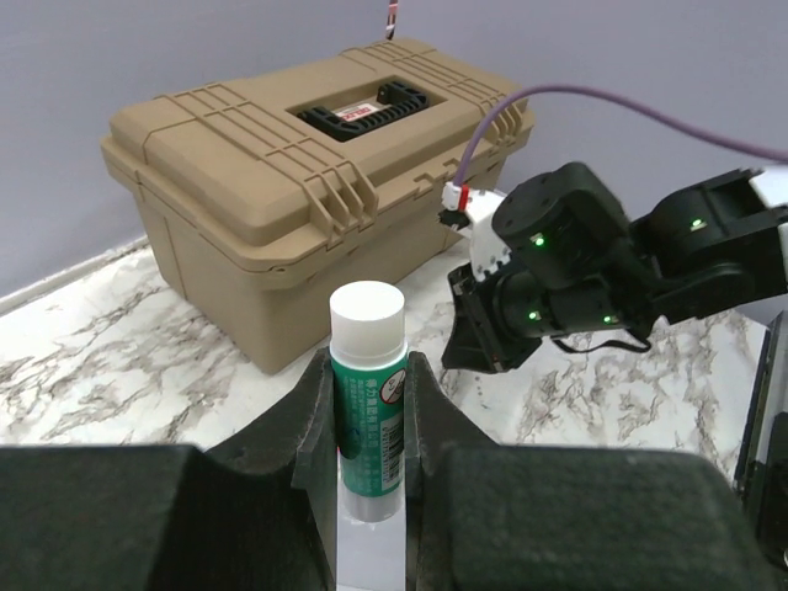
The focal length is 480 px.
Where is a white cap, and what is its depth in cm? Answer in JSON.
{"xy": [367, 308], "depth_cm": 11.1}
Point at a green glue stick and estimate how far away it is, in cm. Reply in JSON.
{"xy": [367, 347], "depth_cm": 11.1}
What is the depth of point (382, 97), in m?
0.544
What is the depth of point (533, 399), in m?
0.538
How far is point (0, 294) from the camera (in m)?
0.530
